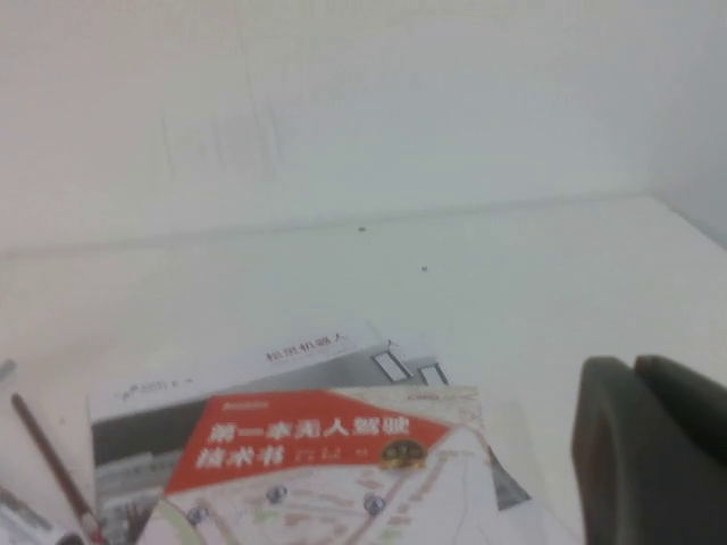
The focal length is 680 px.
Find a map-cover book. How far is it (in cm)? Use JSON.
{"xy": [390, 464], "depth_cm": 37.6}
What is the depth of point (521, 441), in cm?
41.1
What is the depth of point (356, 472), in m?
0.372
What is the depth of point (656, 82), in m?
0.724
